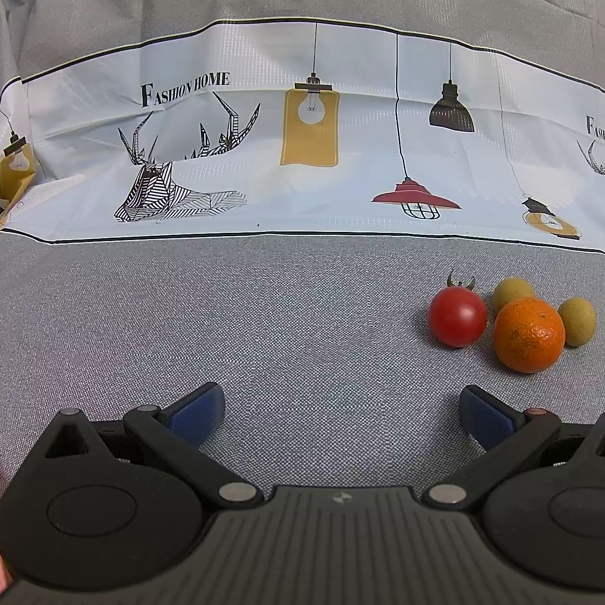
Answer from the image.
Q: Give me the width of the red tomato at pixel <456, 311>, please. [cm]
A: 3.1 centimetres
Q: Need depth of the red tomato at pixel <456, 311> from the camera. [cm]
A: 17.2 centimetres
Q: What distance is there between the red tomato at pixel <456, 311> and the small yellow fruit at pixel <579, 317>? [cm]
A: 8.1 centimetres
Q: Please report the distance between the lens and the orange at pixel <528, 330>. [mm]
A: 155 millimetres
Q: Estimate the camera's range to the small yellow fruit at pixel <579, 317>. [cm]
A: 17.5 centimetres
